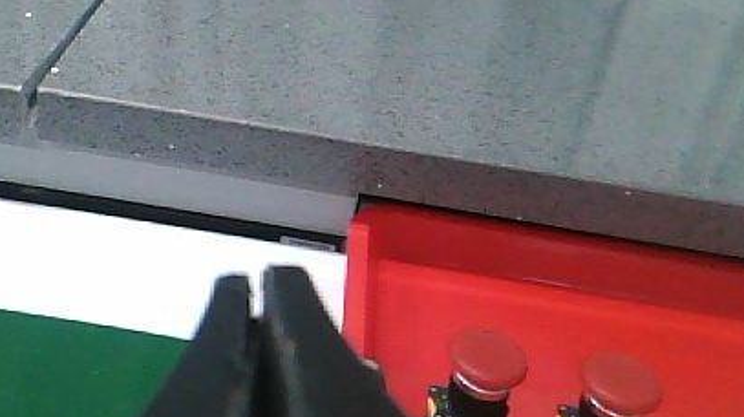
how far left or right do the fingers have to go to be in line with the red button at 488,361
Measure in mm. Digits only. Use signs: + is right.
110

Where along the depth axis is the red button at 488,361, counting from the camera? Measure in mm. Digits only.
443

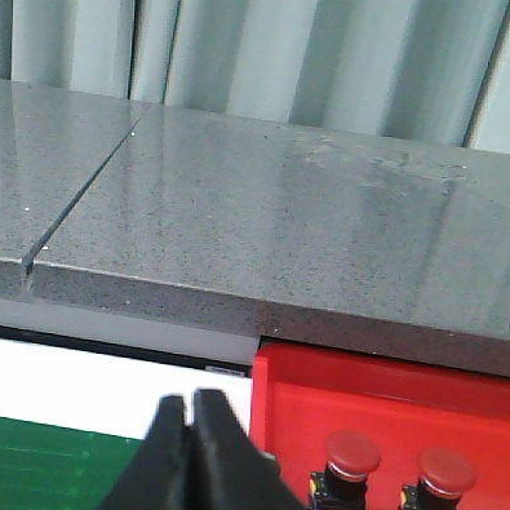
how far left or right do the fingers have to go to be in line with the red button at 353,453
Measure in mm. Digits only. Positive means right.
106

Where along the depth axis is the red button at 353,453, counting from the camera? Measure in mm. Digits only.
429

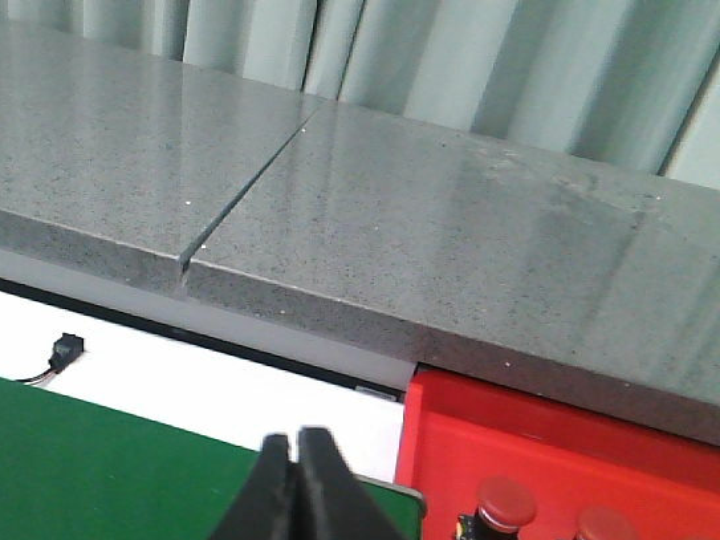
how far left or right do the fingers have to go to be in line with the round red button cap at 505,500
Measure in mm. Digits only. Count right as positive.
131

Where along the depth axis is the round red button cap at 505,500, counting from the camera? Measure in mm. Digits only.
418

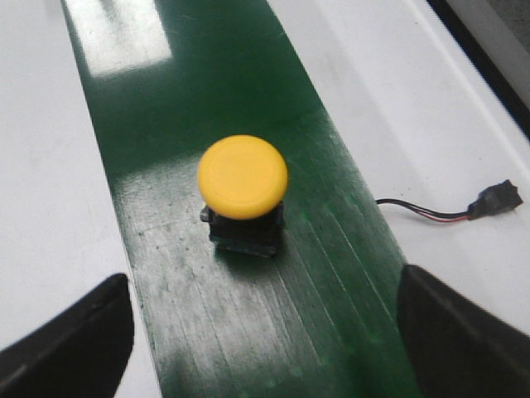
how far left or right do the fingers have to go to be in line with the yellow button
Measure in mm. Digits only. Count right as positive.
-12

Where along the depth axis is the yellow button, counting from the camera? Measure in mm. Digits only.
163

